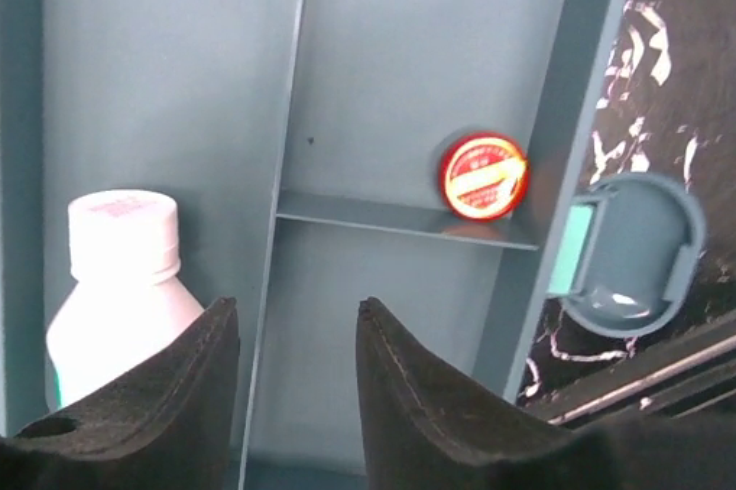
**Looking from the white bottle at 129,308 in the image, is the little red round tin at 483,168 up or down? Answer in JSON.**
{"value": "up"}

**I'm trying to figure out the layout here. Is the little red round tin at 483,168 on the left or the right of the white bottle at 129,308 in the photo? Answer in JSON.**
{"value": "right"}

